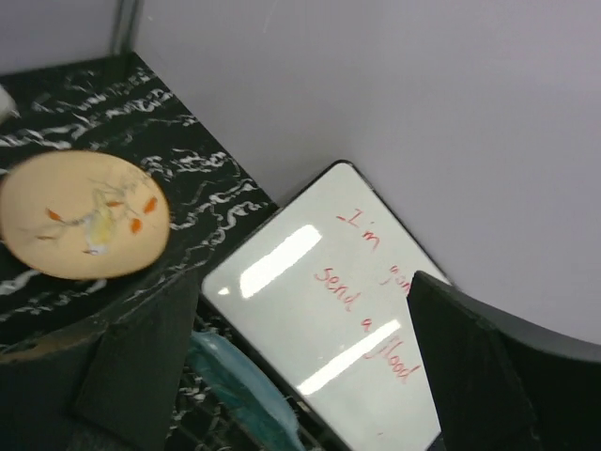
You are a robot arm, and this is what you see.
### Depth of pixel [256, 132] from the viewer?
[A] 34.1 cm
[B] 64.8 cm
B

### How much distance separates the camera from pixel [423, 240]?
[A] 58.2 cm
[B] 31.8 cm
A

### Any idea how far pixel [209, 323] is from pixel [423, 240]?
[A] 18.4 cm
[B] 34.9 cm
B

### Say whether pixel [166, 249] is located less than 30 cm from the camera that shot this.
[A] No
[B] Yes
A

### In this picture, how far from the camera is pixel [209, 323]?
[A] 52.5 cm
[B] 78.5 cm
A

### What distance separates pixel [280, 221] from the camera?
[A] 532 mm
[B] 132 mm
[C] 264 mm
A

